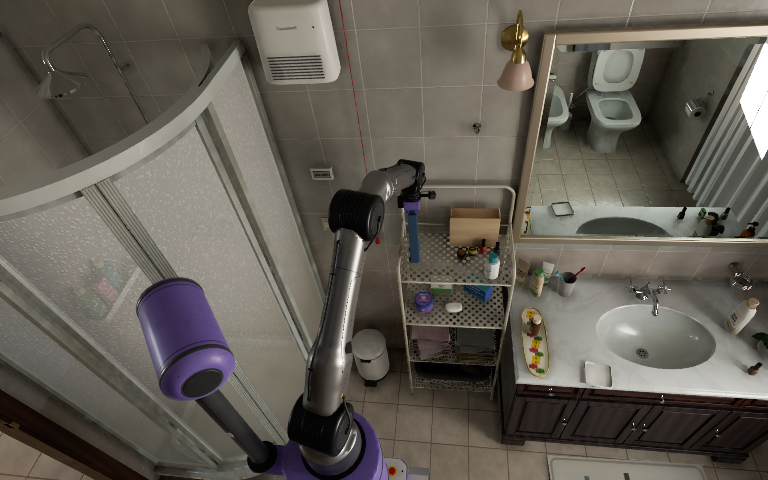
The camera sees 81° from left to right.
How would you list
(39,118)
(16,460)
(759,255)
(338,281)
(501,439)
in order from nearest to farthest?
(338,281), (39,118), (759,255), (501,439), (16,460)

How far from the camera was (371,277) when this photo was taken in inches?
92.29

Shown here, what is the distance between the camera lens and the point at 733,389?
1730mm

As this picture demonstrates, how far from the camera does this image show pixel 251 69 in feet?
5.059

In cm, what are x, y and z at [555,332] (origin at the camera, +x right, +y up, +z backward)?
(74.6, -40.2, -196.5)

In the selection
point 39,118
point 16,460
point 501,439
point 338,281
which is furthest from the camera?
point 16,460

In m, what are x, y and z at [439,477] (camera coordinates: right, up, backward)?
(0.286, -1.225, -2.331)

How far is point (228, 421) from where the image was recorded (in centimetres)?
110.3

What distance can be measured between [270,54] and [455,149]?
0.727 metres

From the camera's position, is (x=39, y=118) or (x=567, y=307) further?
(x=567, y=307)

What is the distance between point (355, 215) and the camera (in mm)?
1100

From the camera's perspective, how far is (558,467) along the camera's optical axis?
2.299 m

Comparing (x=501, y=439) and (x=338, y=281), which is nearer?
(x=338, y=281)

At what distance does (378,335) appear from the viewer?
2588 mm

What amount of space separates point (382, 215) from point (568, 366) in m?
1.178

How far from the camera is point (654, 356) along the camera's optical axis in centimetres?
201.4

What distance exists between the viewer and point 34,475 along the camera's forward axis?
8.324 feet

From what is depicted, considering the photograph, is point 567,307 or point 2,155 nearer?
point 2,155

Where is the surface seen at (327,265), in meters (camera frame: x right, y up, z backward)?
(-0.289, -0.130, -2.312)

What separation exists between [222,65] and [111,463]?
1.893 metres

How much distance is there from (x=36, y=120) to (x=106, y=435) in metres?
1.398

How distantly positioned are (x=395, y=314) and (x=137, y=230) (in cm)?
160.9

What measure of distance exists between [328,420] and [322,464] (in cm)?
16.7
